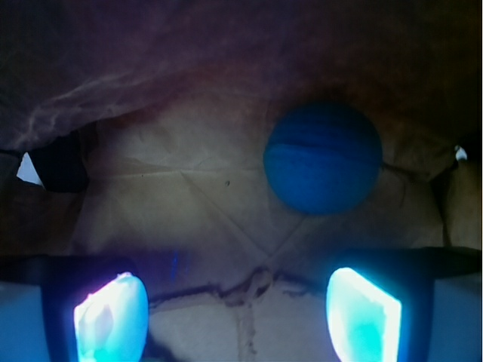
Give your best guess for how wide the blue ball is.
That'd be about 3.8 cm.
